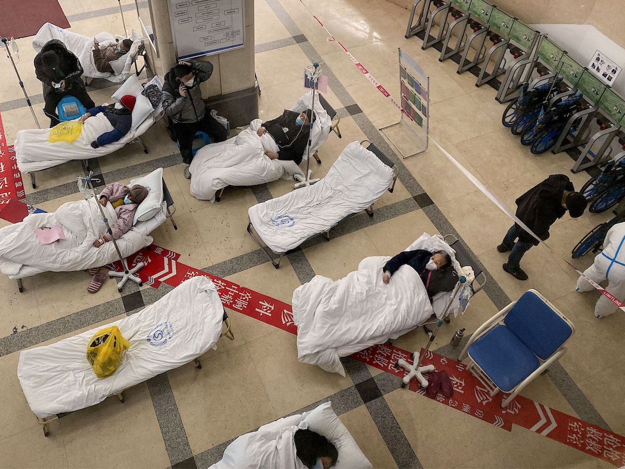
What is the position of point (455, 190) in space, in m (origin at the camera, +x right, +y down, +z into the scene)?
(1.77, -0.55, 6.45)

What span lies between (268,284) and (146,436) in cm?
185

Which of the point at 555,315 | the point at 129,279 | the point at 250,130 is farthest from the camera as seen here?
the point at 250,130

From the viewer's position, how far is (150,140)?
6.74 m

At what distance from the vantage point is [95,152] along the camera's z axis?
6.14 metres

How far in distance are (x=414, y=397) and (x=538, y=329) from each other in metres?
1.27

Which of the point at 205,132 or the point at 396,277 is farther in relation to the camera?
the point at 205,132

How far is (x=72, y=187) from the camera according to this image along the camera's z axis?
617 cm

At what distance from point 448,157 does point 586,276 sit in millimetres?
2243

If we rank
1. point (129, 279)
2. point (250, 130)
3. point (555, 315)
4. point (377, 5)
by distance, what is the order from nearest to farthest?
point (555, 315) → point (129, 279) → point (250, 130) → point (377, 5)

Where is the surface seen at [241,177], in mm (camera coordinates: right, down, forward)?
(-824, -663, 5997)

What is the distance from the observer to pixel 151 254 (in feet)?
18.5

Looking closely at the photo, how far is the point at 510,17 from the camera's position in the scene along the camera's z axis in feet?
22.8

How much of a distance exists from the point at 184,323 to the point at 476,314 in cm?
295

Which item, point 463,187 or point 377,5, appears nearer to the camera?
point 463,187

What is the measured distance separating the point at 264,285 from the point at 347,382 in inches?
52.7

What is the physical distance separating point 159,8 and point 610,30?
524 cm

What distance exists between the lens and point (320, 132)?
20.8 ft

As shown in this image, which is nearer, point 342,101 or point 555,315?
point 555,315

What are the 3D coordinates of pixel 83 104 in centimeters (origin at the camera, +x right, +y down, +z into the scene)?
(-289, -163, 653)

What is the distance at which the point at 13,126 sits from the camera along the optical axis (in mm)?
6788

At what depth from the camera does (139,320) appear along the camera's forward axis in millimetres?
4842

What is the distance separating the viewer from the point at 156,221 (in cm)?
548
